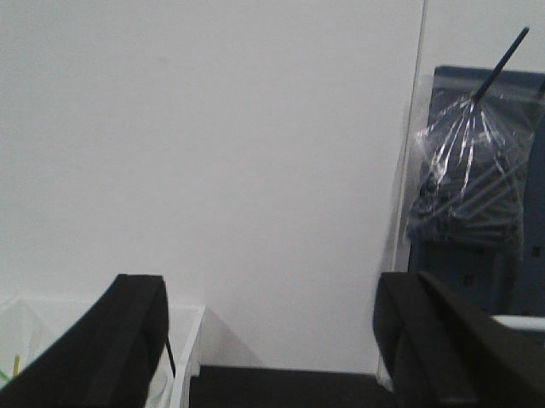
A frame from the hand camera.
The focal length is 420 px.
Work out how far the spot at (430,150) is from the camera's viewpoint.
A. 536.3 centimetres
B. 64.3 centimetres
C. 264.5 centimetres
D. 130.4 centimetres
B. 64.3 centimetres
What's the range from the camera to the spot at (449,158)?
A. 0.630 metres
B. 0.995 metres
A. 0.630 metres
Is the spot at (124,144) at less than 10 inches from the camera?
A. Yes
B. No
B. No
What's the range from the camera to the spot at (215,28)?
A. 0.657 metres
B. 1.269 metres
A. 0.657 metres
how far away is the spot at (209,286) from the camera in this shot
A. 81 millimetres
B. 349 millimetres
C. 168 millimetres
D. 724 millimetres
D. 724 millimetres
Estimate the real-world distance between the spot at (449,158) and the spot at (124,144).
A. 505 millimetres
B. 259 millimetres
A. 505 millimetres
